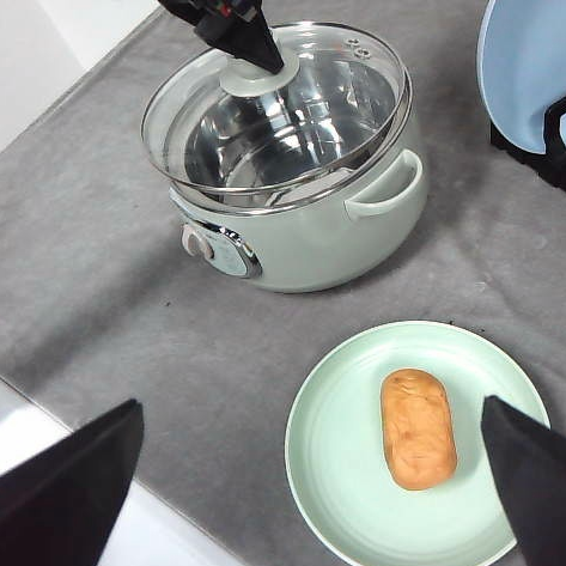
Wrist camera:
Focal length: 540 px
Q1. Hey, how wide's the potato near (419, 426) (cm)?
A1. Roughly 5.0 cm.

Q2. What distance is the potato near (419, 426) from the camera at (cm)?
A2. Roughly 39.2 cm.

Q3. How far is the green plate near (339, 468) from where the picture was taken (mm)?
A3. Roughly 431 mm.

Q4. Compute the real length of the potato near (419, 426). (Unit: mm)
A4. Roughly 89 mm.

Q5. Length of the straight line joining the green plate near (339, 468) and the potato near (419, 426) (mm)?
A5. Roughly 81 mm.

